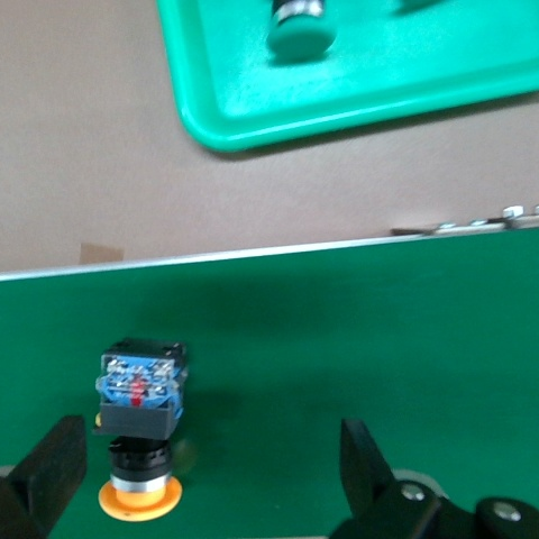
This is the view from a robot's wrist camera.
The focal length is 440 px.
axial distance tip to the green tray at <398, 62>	4.5 in.
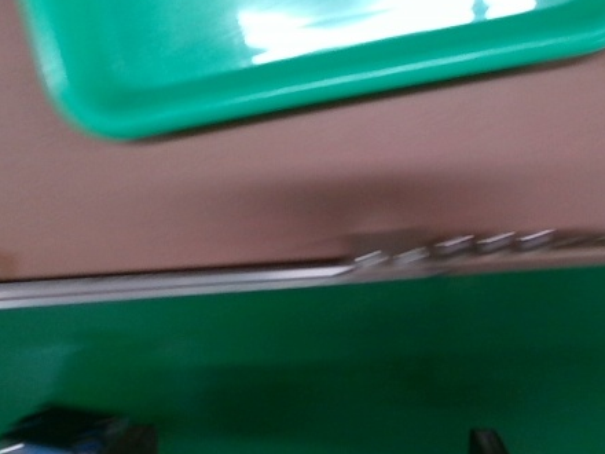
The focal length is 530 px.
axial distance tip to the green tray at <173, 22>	3.6 in.
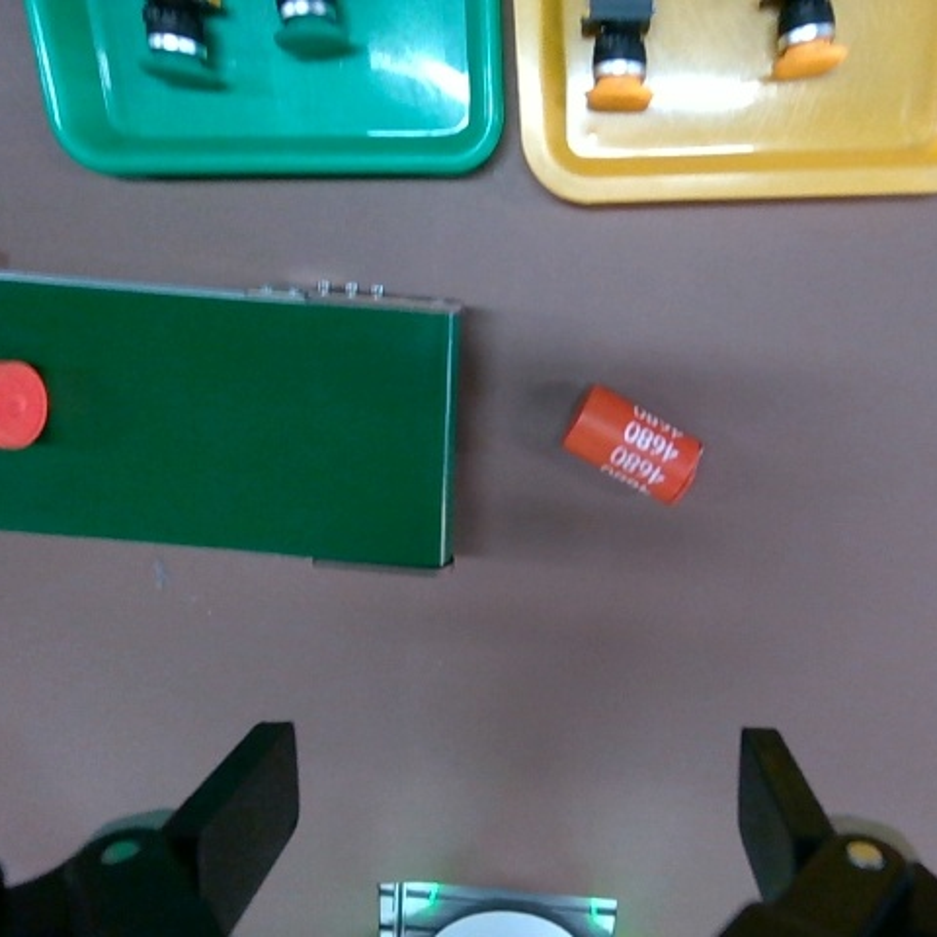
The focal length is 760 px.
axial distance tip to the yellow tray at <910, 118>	11.5 in.
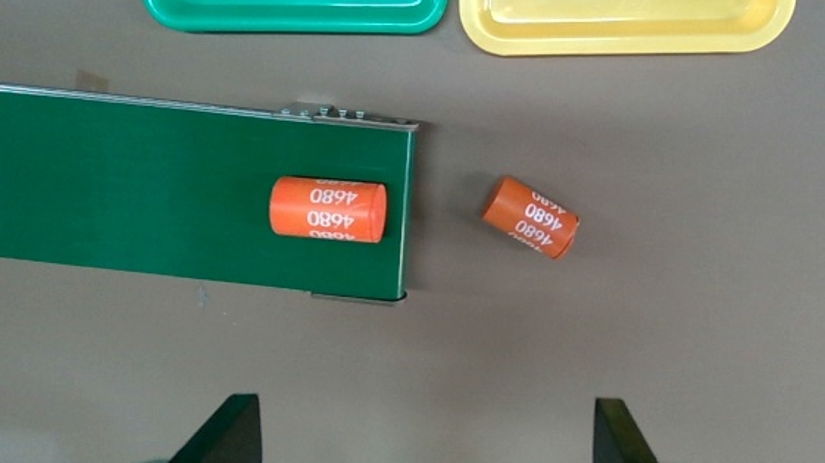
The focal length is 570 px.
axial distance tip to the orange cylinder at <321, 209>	11.3 in.
